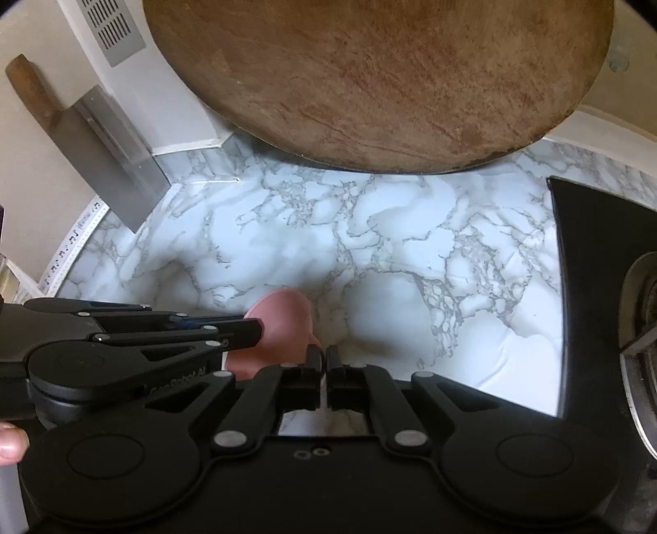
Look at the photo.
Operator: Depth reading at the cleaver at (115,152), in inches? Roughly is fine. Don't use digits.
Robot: twelve inches
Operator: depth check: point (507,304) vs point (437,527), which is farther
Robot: point (507,304)
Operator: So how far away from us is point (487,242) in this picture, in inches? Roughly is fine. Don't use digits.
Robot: nine inches
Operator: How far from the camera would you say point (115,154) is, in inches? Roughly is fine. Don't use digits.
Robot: twelve inches
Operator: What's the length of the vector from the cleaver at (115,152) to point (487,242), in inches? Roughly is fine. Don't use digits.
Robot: seventeen inches
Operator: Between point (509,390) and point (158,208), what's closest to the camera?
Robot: point (509,390)
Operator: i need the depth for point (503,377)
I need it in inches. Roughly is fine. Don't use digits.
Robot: seven inches
